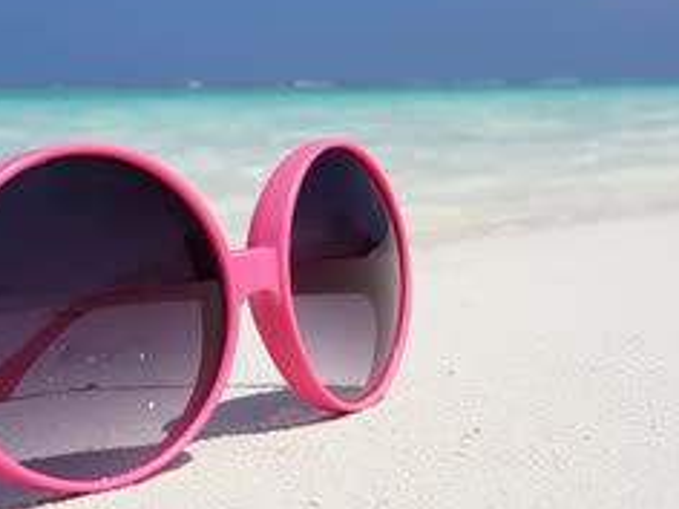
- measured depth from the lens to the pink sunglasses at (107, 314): 36.6 cm.
